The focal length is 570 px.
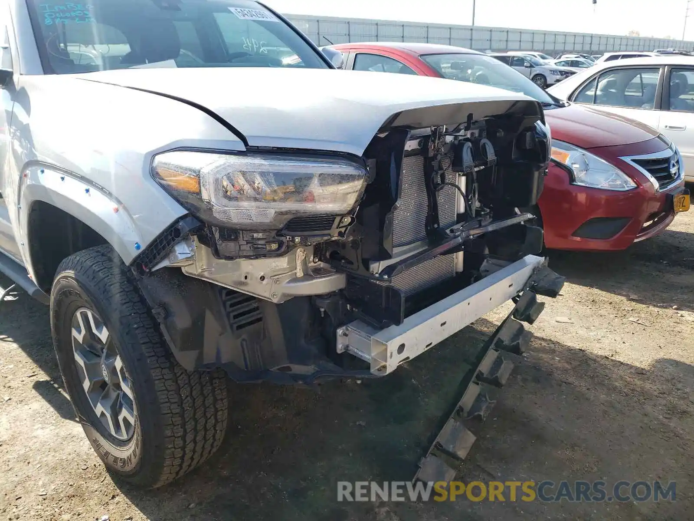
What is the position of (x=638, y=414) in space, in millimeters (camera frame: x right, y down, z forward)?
(1449, 766, 2820)

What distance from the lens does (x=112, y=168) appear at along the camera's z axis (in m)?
1.92

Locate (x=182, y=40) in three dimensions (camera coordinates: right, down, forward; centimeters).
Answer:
(-86, -115, 297)

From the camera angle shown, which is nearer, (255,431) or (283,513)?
(283,513)

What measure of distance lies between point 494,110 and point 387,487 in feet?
5.30

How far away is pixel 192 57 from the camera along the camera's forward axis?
2.93 meters

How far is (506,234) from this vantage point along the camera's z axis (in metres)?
2.85

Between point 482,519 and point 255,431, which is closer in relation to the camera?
point 482,519

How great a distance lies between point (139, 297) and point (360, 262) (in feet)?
2.66

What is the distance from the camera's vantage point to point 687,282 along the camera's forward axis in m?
4.45

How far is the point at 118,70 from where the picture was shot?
252 cm

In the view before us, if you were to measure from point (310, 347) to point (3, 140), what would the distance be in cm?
183

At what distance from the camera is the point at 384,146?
1944 mm

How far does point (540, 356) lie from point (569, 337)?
355 mm

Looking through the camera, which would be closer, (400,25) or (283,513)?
(283,513)

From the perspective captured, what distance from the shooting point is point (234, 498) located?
2.30 meters

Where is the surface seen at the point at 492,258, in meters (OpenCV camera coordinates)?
(0.74, -0.01, 2.88)

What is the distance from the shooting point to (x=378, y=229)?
1.98m

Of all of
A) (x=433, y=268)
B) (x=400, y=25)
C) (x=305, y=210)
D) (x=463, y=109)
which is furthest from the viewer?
(x=400, y=25)

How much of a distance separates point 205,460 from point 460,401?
3.74 feet

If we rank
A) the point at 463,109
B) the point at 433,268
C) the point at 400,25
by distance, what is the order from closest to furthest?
the point at 463,109, the point at 433,268, the point at 400,25

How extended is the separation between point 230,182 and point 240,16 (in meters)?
2.15

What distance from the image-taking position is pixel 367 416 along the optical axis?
111 inches
